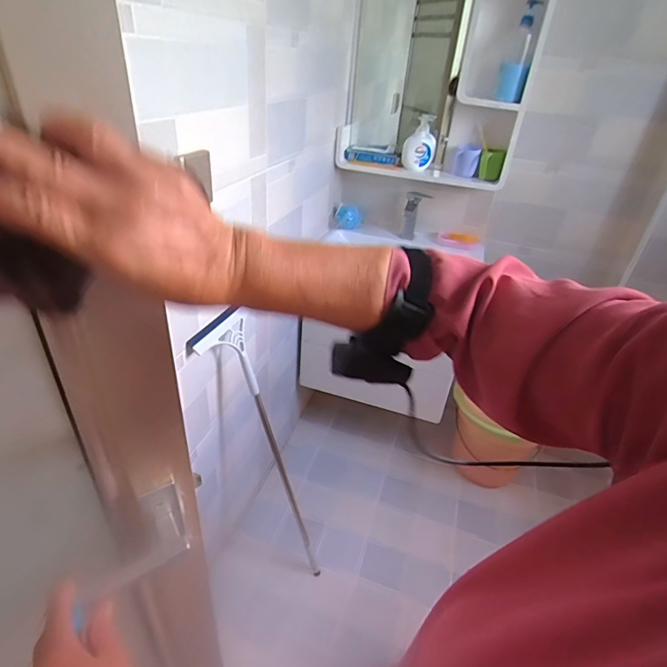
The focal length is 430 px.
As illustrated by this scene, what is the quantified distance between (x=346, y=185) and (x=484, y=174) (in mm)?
544

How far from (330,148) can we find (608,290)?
4.790 ft

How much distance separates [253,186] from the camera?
3.589ft

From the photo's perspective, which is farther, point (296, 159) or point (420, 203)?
point (420, 203)

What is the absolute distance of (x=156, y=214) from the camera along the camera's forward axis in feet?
0.803

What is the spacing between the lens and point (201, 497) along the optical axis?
1.343 m

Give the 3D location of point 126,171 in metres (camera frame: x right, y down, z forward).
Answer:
(-0.115, -0.090, 0.237)

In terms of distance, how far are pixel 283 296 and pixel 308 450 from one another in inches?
75.15

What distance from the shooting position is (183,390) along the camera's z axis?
1061 millimetres

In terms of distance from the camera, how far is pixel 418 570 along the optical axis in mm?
1603

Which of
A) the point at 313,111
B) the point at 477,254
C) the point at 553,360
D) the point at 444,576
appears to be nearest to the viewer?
the point at 553,360

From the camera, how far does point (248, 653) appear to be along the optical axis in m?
1.192

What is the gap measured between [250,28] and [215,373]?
78.7 centimetres

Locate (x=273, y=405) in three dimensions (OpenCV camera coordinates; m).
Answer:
(-0.282, 0.343, 2.025)

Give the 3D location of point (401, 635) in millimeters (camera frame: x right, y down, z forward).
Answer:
(226, 1002, 1416)

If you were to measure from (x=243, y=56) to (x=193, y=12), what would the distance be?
165 millimetres

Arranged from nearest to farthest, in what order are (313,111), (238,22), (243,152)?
(238,22)
(243,152)
(313,111)

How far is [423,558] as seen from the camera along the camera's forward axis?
166.5 cm

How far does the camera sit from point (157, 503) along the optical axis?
452 mm

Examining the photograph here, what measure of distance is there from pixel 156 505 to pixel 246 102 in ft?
2.946

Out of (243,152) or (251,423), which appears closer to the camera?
(243,152)

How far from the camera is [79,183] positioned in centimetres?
22.9
